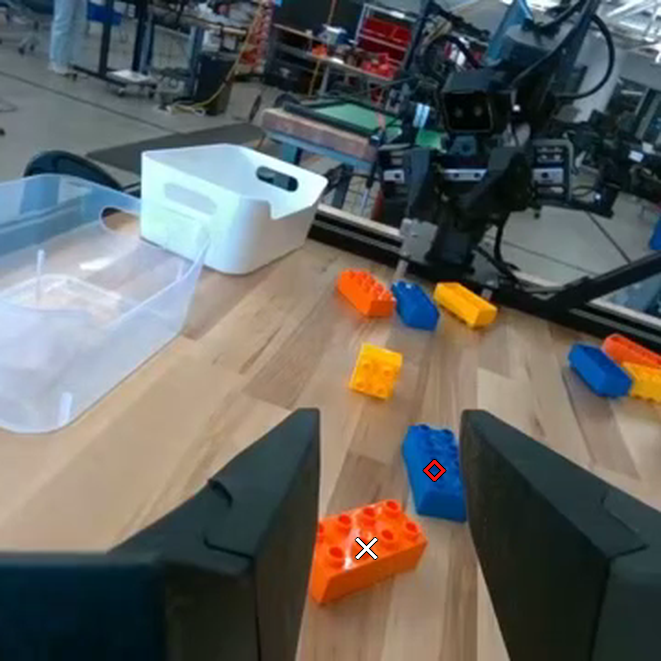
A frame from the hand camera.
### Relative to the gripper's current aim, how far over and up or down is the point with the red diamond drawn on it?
Right by 0.041 m, then down by 0.140 m.

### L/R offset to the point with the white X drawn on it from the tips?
Left by 0.001 m.

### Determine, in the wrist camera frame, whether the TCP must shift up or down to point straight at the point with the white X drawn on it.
Down.

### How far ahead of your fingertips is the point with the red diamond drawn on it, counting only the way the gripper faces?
0.208 m.

